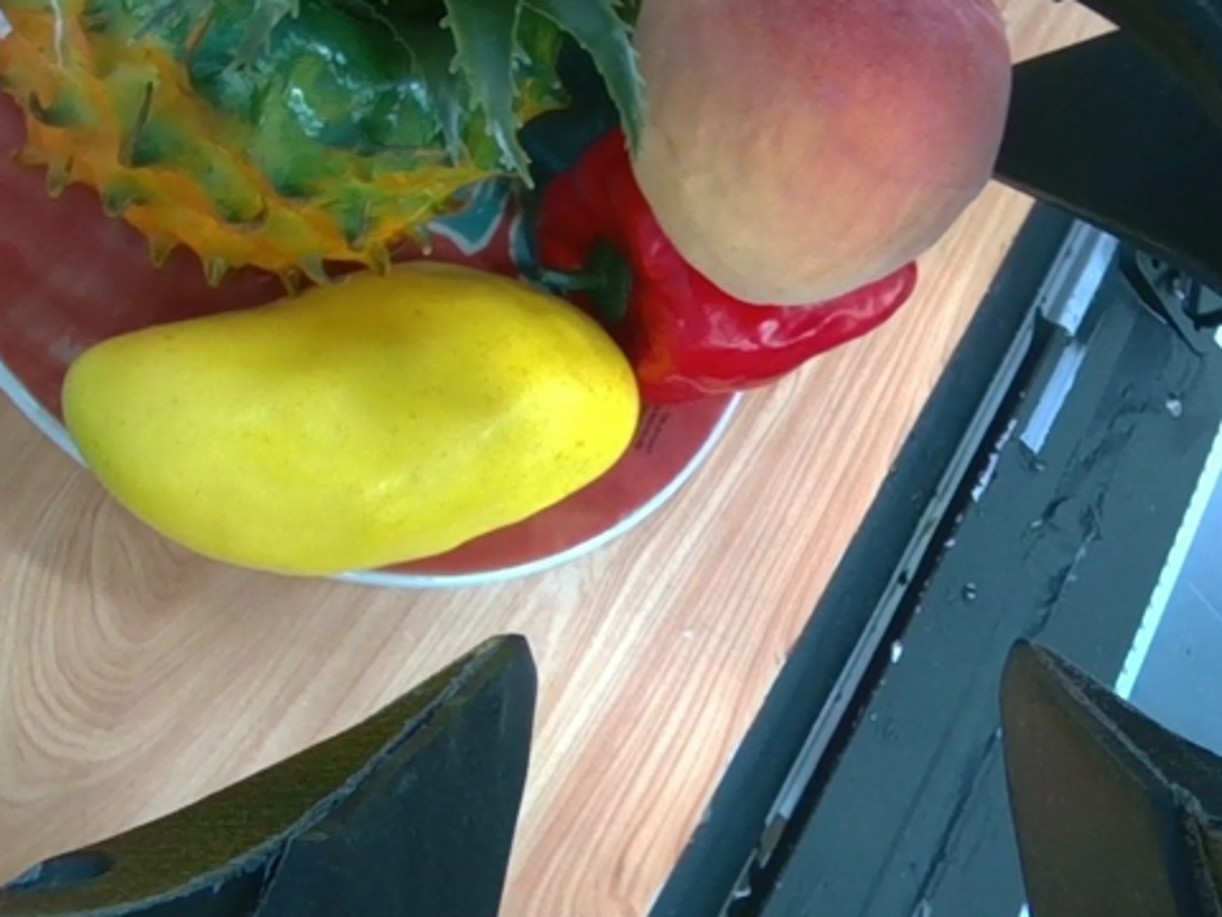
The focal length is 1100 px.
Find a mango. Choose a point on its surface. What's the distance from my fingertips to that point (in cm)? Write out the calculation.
Where the fingertips would meet: pixel (765, 670), depth ≈ 14.9 cm
Mango: pixel (347, 411), depth ≈ 21.1 cm
Ahead = object depth - fingertip depth = 21.1 - 14.9 = 6.2 cm
Right of the fingertips ≈ -8.1 cm
Down from the fingertips ≈ -4.2 cm
Distance = √(ahead² + right² + down²) = √(6.2² + (-8.1)² + (-4.2)²) = 11.0 cm
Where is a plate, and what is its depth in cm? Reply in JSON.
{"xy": [3, 268], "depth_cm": 21.7}
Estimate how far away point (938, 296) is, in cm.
41.4
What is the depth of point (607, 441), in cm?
26.0
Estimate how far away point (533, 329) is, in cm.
24.2
